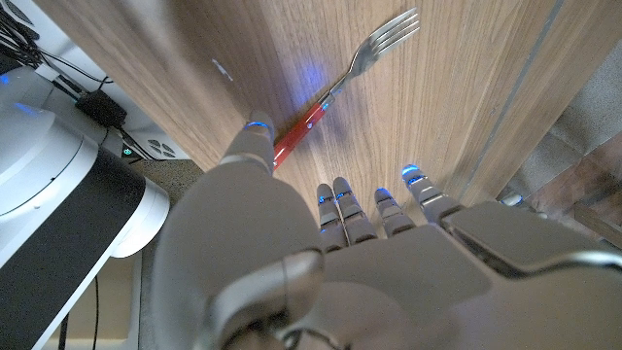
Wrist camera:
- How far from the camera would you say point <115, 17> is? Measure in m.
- About 0.123 m.
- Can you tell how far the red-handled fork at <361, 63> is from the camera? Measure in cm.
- About 20.7 cm.
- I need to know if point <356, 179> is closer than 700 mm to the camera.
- Yep.
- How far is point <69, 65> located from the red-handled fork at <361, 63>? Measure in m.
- About 0.770 m.
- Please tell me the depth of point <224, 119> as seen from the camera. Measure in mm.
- About 188 mm.
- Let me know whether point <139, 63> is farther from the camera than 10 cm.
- Yep.
